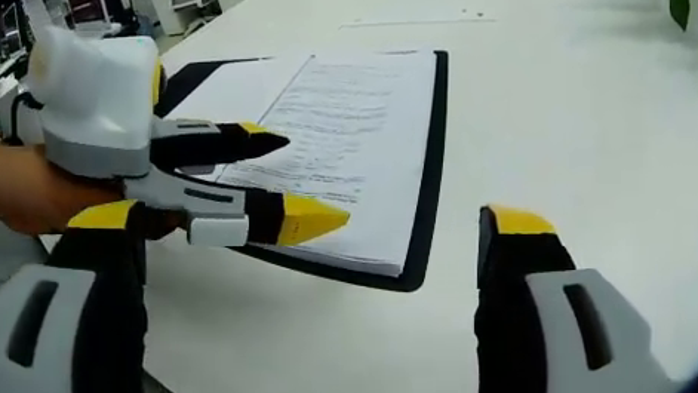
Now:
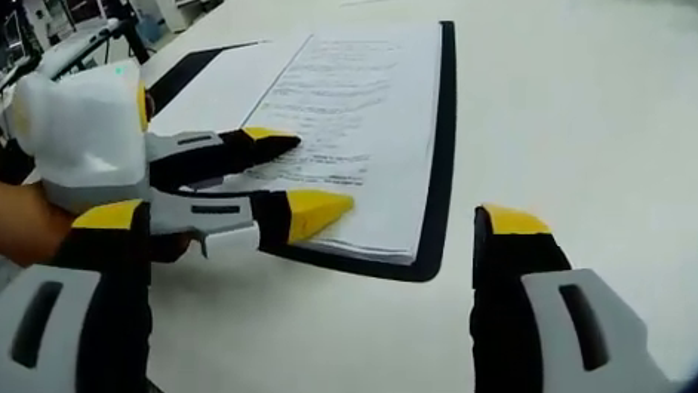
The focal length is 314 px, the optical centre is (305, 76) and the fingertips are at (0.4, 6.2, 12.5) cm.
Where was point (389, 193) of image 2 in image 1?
[380, 211]
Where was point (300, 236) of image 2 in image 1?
[291, 239]
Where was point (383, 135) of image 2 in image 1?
[377, 158]
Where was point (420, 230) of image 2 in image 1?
[407, 246]
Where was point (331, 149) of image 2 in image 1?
[328, 169]
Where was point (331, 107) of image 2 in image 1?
[329, 127]
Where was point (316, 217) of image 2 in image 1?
[309, 224]
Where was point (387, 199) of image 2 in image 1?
[379, 216]
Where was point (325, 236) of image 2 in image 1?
[317, 245]
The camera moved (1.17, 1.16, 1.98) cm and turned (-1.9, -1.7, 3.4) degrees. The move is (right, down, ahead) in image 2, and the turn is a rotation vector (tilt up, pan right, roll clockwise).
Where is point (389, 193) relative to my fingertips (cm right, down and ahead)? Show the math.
Match in image 1: (380, 211)
Lens distortion: small
Without the rotation = (380, 211) rotated by (1.9, 1.7, -3.4) degrees = (396, 195)
Disparity in x = 396 - 389 = 7 px, too small to triangulate
Estimated depth: about 18.8 cm
Right of the camera: about 5.4 cm
Down from the camera: about 7.6 cm
From the fingertips = (right, down, depth) - fingertips = (5.4, 7.6, 18.8) - (0.4, 6.2, 12.5) = (5.0, 1.4, 6.3) cm
If I closed now, would that point be between the fingertips? no
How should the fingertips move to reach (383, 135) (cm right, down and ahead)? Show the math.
Match in image 1: (377, 158)
Lens distortion: small
Without the rotation = (377, 158) rotated by (1.9, 1.7, -3.4) degrees = (391, 143)
Disparity in x = 391 - 383 = 8 px, too small to triangulate
Estimated depth: about 23.4 cm
Right of the camera: about 6.0 cm
Down from the camera: about 4.6 cm
From the fingertips = (right, down, depth) - fingertips = (6.0, 4.6, 23.4) - (0.4, 6.2, 12.5) = (5.6, -1.6, 10.9) cm
If I closed now, would that point be between the fingertips? no
